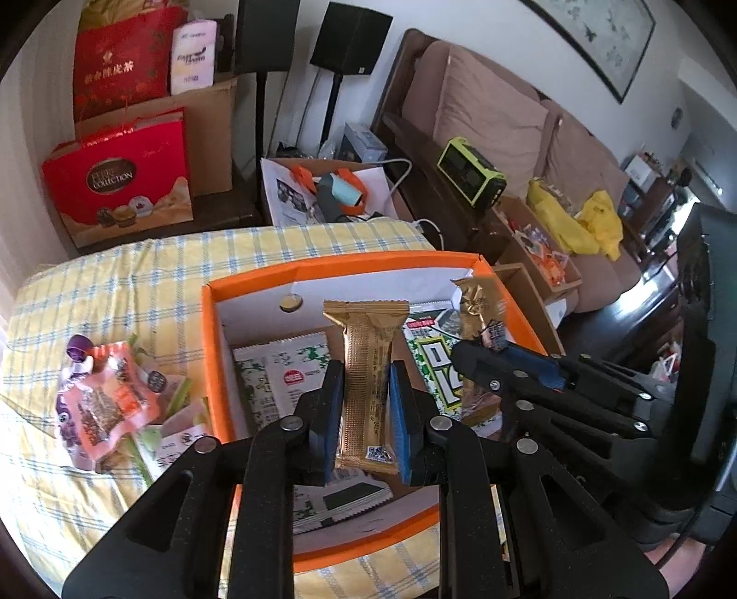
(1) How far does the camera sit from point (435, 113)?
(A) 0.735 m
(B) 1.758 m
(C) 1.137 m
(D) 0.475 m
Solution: A
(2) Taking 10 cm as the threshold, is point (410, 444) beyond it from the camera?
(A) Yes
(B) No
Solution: B
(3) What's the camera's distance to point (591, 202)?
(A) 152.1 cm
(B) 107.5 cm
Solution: B
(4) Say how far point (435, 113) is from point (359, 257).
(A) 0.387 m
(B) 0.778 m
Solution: B
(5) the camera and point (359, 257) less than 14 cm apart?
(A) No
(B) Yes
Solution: A
